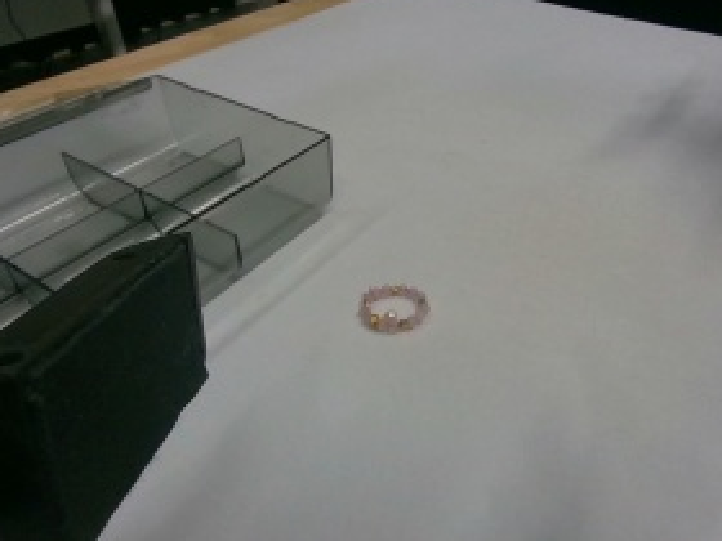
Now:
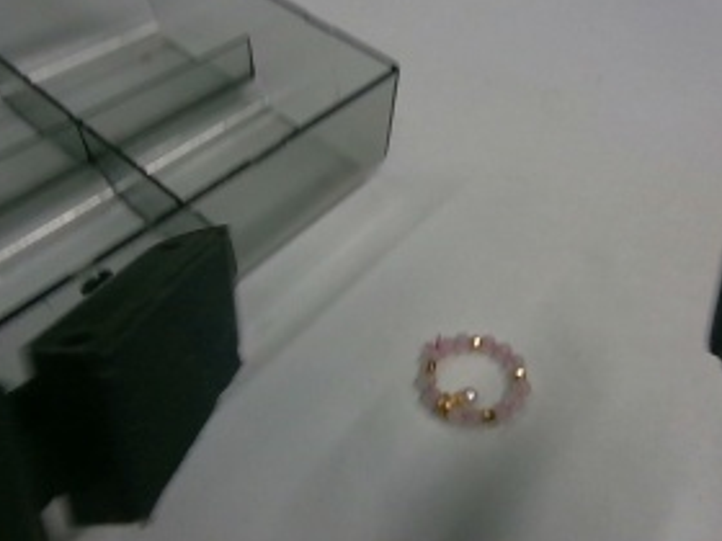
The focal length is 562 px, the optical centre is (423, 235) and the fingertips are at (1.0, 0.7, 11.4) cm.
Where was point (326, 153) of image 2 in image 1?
[291, 201]
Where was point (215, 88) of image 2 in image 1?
[216, 174]
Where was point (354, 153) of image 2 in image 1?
[310, 199]
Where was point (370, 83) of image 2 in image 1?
[311, 145]
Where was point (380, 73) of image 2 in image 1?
[318, 140]
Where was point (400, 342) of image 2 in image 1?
[346, 296]
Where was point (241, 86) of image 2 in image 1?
[235, 170]
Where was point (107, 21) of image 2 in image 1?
[145, 146]
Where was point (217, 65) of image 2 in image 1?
[215, 157]
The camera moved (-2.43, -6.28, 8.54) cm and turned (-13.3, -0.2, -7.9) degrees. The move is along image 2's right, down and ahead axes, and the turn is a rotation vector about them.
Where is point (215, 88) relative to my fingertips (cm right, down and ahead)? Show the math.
Match in image 1: (216, 174)
Lens distortion: small
With the camera's turn undone = (216, 174) rotated by (13.3, 0.2, 7.9) degrees = (226, 6)
Disparity in y = 6 − 88 = -82 px
Pixels from centre = 6 − 235 = -229 px
Depth = (focal length × move down − pixels from centre × move ahead) ÷ disparity = (562 × (-6.28) − (-229) × 8.54) ÷ (-82) = (-3529.36 − (-1955.66)) ÷ (-82) = -1573.7 ÷ (-82) = 19.2 cm
Right of the camera = (x − centre x) × depth ÷ focal length = (215 − 423) × 19.2 ÷ 562 = -7.1 cm
Down from the camera = (y − centre y) × depth ÷ focal length = (88 − 235) × 19.2 ÷ 562 = -5.0 cm
Offset = (right, down, depth) − fingertips = (-7.1, -5.0, 19.2) − (1.0, 0.7, 11.4) = (-8.1, -5.7, 7.8) cm
Is that point where the fingertips would close? no
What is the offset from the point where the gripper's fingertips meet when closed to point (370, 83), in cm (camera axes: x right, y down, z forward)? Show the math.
Match in image 1: (311, 145)
Lens distortion: small
With the camera's turn undone = (311, 145) rotated by (13.3, 0.2, 7.9) degrees = (329, -12)
Disparity in y = -12 − 83 = -95 px
Pixels from centre = -12 − 235 = -247 px
Depth = (focal length × move down − pixels from centre × move ahead) ÷ disparity = (562 × (-6.28) − (-247) × 8.54) ÷ (-95) = (-3529.36 − (-2109.38)) ÷ (-95) = -1419.98 ÷ (-95) = 14.9 cm
Right of the camera = (x − centre x) × depth ÷ focal length = (370 − 423) × 14.9 ÷ 562 = -1.4 cm
Down from the camera = (y − centre y) × depth ÷ focal length = (83 − 235) × 14.9 ÷ 562 = -4.0 cm
Offset = (right, down, depth) − fingertips = (-1.4, -4.0, 14.9) − (1.0, 0.7, 11.4) = (-2.4, -4.7, 3.5) cm
Is that point where the fingertips would close? no
